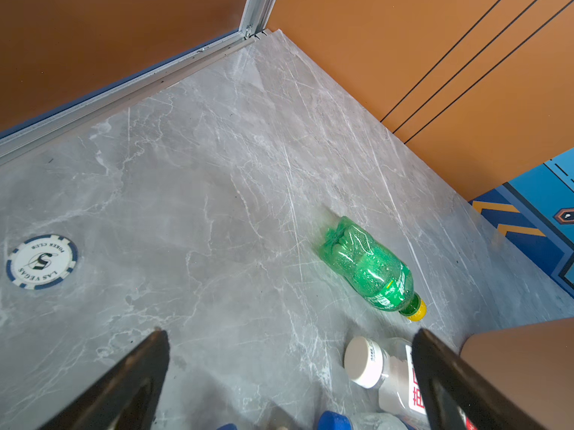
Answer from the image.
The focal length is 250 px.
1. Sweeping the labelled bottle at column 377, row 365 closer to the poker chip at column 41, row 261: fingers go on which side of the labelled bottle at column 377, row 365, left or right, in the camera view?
Right.
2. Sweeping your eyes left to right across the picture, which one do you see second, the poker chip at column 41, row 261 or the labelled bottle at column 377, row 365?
The labelled bottle.
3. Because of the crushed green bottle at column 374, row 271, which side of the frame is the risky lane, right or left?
Right.
